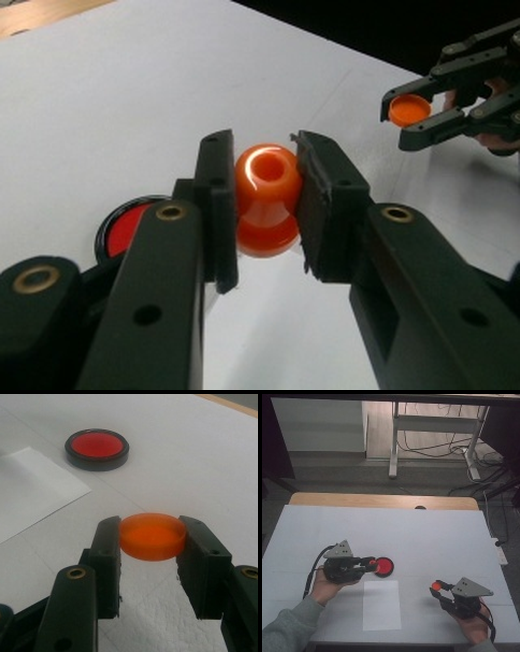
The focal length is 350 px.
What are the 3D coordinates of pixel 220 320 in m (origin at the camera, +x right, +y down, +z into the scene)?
(-0.022, 0.069, 0.192)

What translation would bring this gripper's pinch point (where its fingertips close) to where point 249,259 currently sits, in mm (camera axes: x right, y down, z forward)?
(-6, 45, 115)

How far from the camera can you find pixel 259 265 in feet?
0.72

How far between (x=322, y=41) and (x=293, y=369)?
41.9 cm

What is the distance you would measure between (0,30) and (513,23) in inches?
18.30

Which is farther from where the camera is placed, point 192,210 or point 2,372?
point 192,210

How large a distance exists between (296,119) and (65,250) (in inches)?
9.00

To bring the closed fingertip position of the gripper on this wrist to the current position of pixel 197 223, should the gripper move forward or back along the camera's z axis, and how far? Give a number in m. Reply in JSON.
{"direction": "back", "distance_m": 0.040}

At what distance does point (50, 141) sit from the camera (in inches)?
9.86

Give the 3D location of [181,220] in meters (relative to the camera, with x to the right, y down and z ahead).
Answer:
(-0.015, 0.005, 0.068)

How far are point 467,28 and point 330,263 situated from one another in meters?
0.56

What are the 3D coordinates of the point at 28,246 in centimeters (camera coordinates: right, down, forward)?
(-13.3, 2.9, 19.4)

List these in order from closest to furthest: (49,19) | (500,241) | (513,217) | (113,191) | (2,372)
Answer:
(2,372) < (113,191) < (500,241) < (513,217) < (49,19)

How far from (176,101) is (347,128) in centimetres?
16.3

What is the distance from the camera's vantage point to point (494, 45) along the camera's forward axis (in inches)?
10.25

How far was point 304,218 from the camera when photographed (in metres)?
0.09

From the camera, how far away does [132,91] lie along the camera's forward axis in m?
0.31

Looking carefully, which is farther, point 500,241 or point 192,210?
point 500,241

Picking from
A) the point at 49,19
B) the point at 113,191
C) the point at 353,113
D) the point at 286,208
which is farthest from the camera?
the point at 49,19

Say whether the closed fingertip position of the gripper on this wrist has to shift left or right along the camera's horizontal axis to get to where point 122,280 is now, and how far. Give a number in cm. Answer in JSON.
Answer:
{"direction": "left", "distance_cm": 2.0}

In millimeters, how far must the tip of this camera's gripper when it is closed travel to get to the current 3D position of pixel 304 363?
125

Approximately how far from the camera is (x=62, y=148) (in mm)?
248

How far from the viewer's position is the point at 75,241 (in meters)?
0.20

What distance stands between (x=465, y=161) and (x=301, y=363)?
0.897 feet

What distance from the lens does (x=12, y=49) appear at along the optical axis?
31.4 cm

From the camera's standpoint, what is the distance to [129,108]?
295mm

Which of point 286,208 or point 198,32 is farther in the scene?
point 198,32
